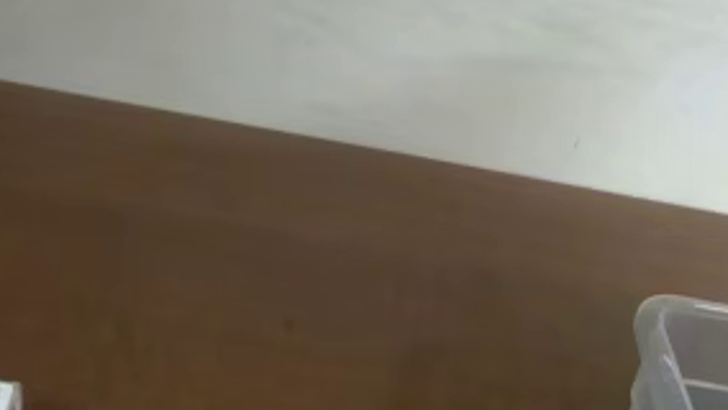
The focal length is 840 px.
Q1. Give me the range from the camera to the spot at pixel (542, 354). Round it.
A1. About 17 in.

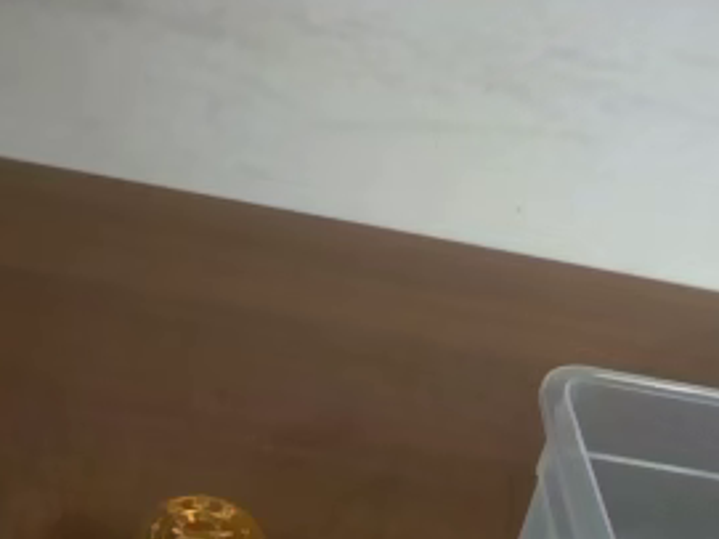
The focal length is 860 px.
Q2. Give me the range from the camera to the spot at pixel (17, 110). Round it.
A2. About 23 in.

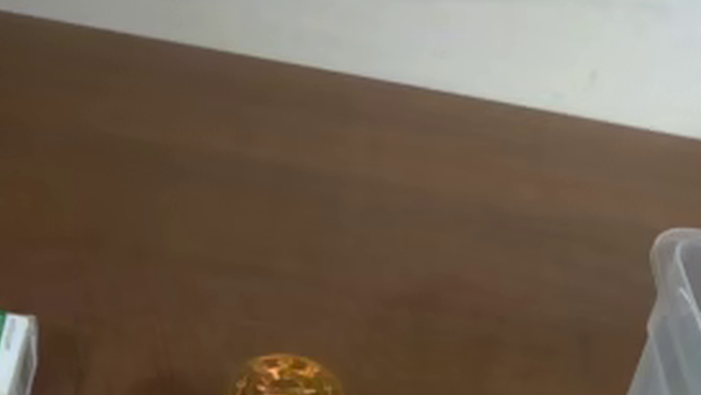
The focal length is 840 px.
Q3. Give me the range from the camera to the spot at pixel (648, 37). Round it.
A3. About 23 in.

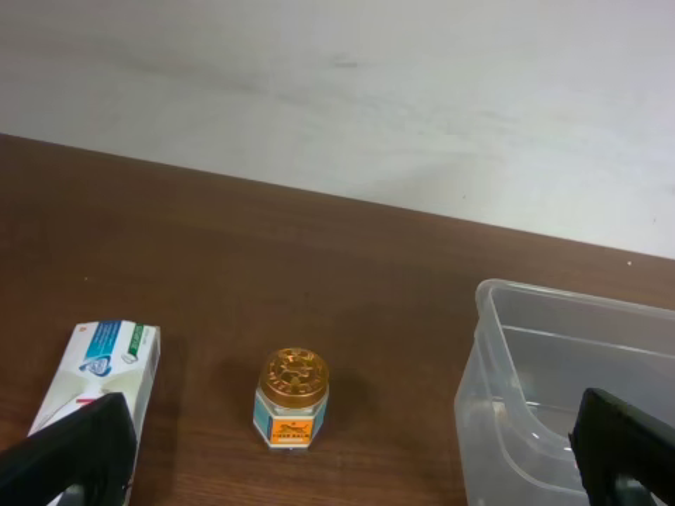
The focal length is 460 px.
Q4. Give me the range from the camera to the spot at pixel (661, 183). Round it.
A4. About 23 in.

